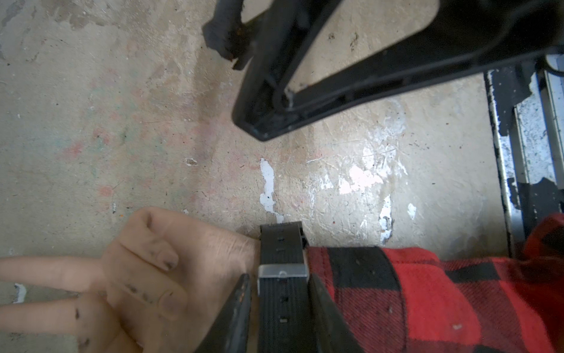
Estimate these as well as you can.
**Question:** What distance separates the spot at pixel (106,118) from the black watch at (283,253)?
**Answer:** 194 millimeters

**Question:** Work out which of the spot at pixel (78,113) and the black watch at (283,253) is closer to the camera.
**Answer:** the black watch at (283,253)

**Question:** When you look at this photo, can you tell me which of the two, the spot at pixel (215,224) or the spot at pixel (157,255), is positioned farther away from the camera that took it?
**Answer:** the spot at pixel (215,224)

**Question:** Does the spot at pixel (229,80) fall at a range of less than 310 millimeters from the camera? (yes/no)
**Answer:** yes

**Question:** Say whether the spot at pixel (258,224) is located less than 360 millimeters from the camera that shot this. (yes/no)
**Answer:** yes

